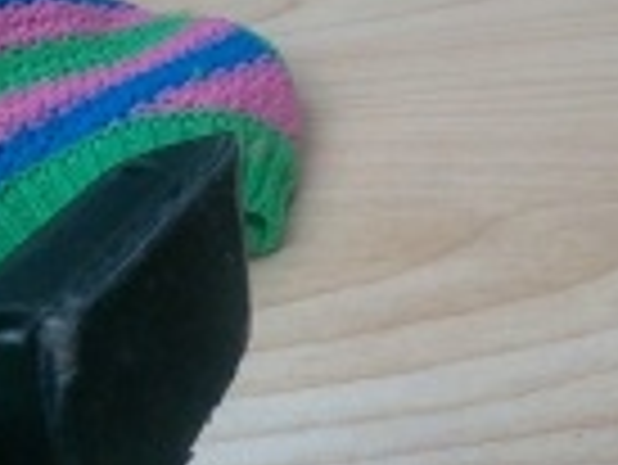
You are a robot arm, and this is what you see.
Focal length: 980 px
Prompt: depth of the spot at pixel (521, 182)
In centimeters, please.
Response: 20.3 centimeters

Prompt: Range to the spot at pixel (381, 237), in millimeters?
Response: 203 millimeters

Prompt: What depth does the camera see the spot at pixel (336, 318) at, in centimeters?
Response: 18.9 centimeters

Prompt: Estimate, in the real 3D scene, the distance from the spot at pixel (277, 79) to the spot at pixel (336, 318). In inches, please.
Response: 2.6 inches

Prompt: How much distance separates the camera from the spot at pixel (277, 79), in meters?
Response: 0.228 meters

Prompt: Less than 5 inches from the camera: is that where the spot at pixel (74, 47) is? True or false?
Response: False

